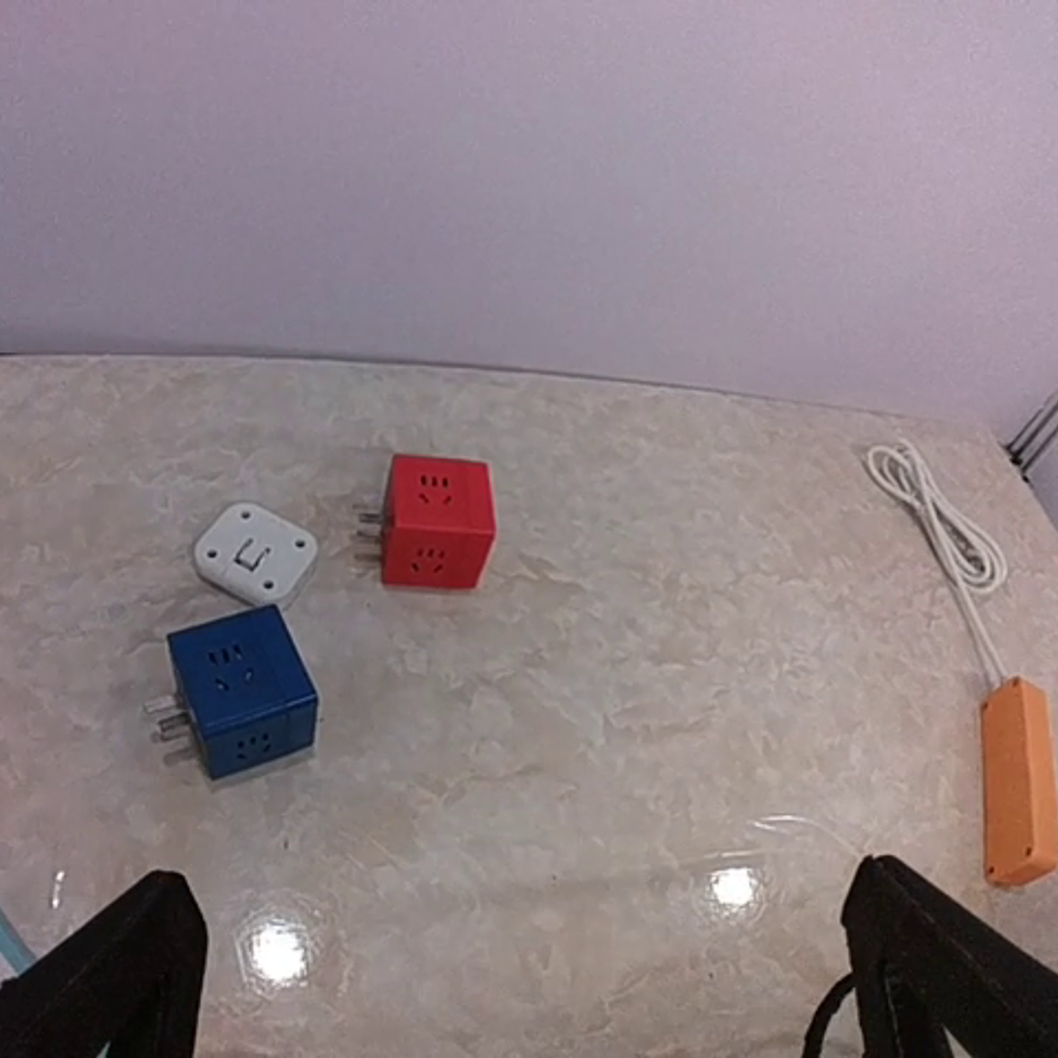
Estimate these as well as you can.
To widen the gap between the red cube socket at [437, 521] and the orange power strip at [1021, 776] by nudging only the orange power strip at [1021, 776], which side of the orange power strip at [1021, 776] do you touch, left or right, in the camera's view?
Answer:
Left
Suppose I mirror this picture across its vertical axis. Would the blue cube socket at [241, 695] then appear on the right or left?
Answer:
Right
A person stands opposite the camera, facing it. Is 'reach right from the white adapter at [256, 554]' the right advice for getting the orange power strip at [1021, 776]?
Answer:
No
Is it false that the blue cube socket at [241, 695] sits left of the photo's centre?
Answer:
No
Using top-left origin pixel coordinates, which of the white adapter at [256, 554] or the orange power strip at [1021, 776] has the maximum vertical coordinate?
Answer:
The orange power strip
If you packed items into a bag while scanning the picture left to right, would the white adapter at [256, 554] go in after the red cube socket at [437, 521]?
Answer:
No
